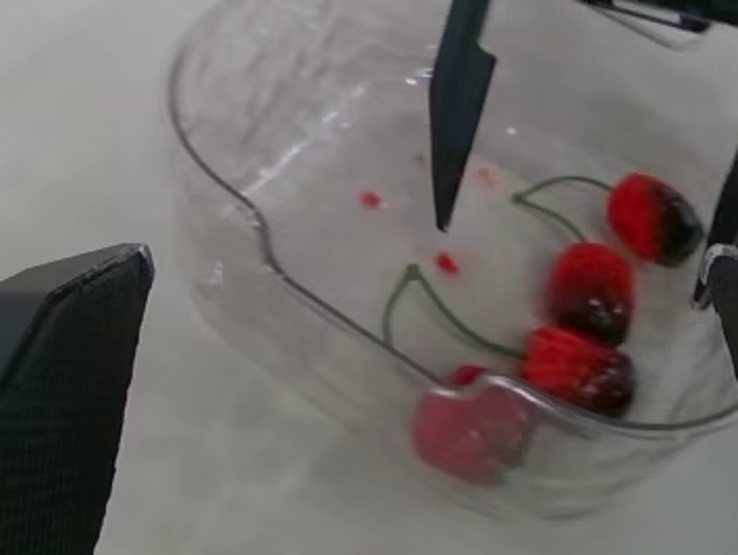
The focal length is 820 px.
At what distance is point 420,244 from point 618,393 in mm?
76

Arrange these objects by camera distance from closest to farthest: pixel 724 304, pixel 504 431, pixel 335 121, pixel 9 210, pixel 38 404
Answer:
1. pixel 38 404
2. pixel 724 304
3. pixel 504 431
4. pixel 9 210
5. pixel 335 121

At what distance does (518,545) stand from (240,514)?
2.79 inches

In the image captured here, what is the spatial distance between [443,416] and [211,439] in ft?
0.20

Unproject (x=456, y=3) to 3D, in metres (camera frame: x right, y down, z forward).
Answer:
(0.021, -0.067, 0.196)

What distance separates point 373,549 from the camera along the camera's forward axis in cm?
20.7

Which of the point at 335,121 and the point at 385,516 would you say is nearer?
the point at 385,516

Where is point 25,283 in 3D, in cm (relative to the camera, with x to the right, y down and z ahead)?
(-3.3, 0.1, 7.9)

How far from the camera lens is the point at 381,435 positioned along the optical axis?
0.730 ft

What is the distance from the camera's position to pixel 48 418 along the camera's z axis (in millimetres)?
71

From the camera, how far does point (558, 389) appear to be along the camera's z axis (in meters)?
0.22

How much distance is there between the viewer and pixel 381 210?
0.872 ft

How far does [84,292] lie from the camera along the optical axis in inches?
3.09

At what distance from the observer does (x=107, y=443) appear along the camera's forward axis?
0.09 m

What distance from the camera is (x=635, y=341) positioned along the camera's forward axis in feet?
0.83

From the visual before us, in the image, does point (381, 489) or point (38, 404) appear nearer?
point (38, 404)

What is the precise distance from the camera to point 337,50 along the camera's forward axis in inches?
11.55

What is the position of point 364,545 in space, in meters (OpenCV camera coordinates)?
(-0.001, 0.066, 0.207)

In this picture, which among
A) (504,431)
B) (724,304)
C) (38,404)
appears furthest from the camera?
(504,431)

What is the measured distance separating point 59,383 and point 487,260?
20.1 centimetres

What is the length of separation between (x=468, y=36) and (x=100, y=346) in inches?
5.70

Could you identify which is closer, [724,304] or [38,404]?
[38,404]

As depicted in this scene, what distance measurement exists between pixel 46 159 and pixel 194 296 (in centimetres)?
6.8
